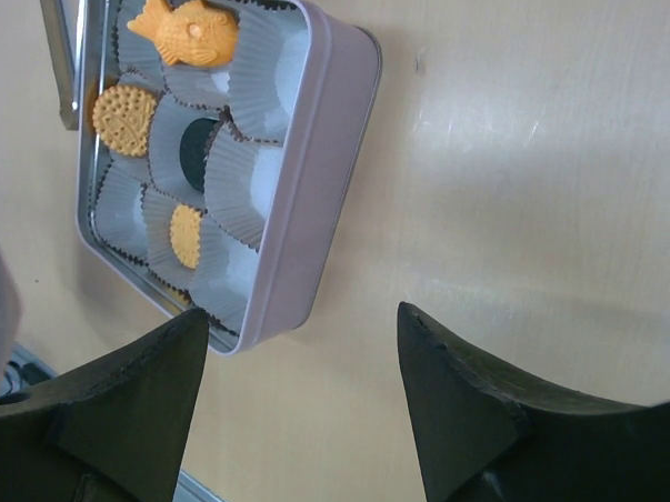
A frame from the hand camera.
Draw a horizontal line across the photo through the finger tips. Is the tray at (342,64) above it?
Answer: yes
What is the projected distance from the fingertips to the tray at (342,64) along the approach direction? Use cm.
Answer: 11.1 centimetres
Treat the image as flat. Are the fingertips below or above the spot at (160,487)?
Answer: above
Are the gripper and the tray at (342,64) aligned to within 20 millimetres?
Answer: no
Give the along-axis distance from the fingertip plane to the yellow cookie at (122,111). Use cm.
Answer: 18.6 centimetres
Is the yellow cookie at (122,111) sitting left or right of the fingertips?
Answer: left
